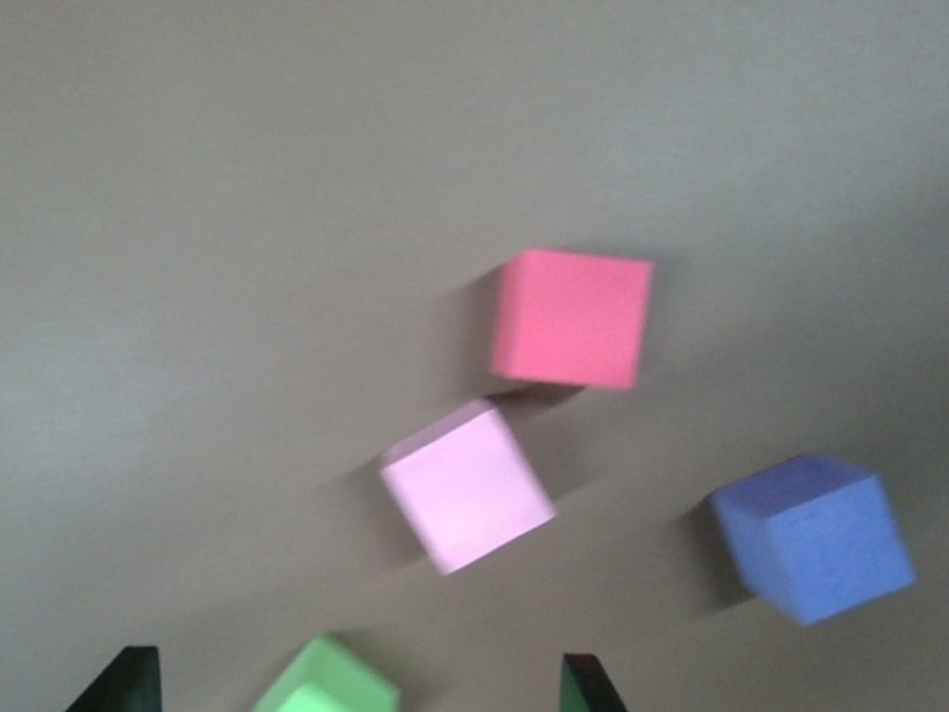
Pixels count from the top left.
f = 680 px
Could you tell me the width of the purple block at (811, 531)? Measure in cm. Maybe 8.1 cm.
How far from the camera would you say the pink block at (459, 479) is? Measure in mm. Roughly 328 mm from the viewpoint.
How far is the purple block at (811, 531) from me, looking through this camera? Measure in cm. Its depth is about 32.6 cm.
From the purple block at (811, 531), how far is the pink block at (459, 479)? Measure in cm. It's about 17.2 cm.
